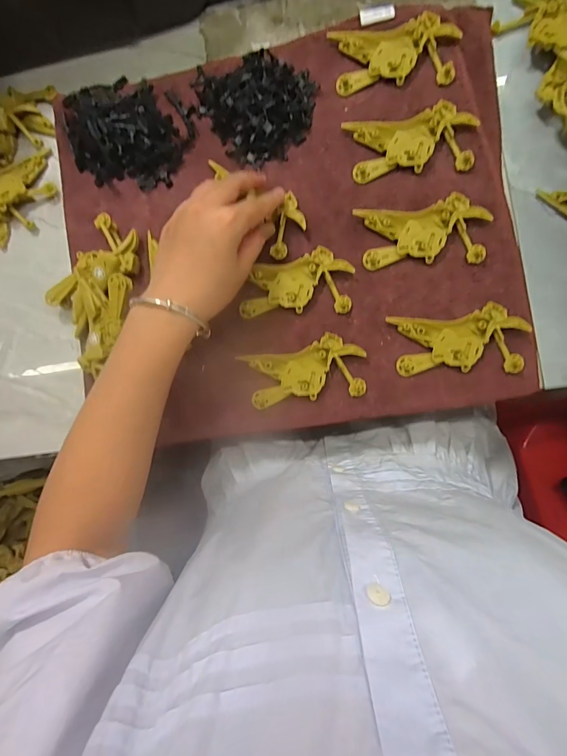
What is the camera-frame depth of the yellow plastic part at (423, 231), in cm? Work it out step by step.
Opposite edges: (364, 225), (493, 217)
Actual size parallel to the image plane ≈ 10.8 cm
Size in pixels = √((493 - 364)² + (225 - 217)²) = 129 px
Focal length ≈ 370 px
Depth = focal length × actual size / size in pixels = 370 × 10.8 / 129 = 31.0 cm
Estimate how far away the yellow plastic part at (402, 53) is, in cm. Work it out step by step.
Opposite edges: (341, 52), (462, 31)
Actual size parallel to the image plane ≈ 10.5 cm
Size in pixels = √((462 - 341)² + (52 - 31)²) = 123 px
Depth = focal length × actual size / size in pixels = 370 × 10.5 / 123 = 31.6 cm
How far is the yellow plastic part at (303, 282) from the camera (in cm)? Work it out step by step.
Opposite edges: (239, 307), (351, 301)
Actual size parallel to the image plane ≈ 9.8 cm
Size in pixels = √((351 - 239)² + (307 - 301)²) = 112 px
Depth = focal length × actual size / size in pixels = 370 × 9.8 / 112 = 32.4 cm
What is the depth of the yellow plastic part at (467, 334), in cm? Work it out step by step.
Opposite edges: (396, 330), (531, 326)
Actual size parallel to the image plane ≈ 11.1 cm
Size in pixels = √((531 - 396)² + (330 - 326)²) = 135 px
Depth = focal length × actual size / size in pixels = 370 × 11.1 / 135 = 30.4 cm
